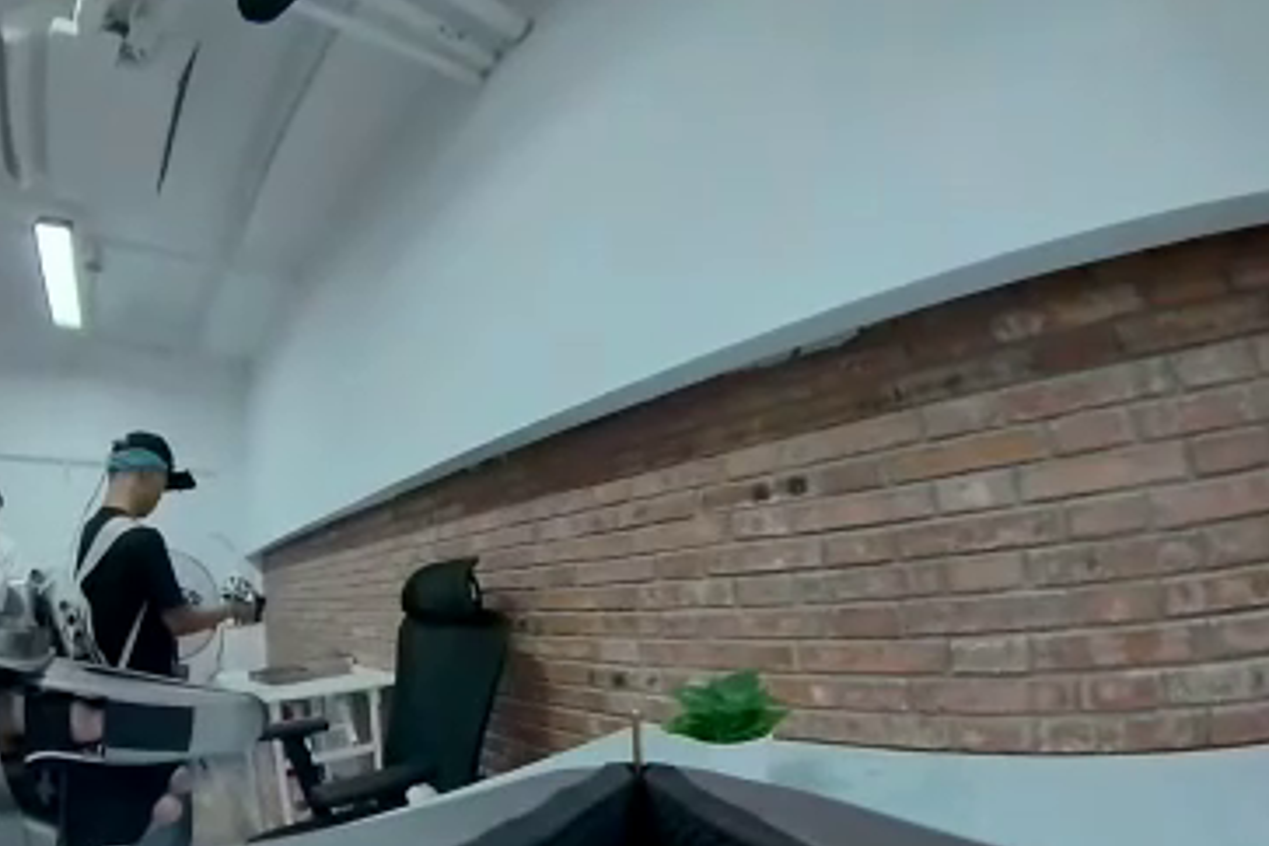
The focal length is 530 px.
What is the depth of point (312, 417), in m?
2.367
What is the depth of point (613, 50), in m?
1.074
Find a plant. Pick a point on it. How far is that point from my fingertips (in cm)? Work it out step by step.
Where the fingertips would meet: at (625, 749), depth ≈ 10.7 cm
Plant: at (735, 707), depth ≈ 64.6 cm
Forward = object depth - fingertip depth = 64.6 - 10.7 = 53.9 cm
Right of the fingertips ≈ 10.6 cm
Down from the fingertips ≈ 21.1 cm
Straight-line distance = √(forward² + right² + down²) = √(53.9² + 10.6² + 21.1²) = 58.8 cm
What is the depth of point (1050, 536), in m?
0.628
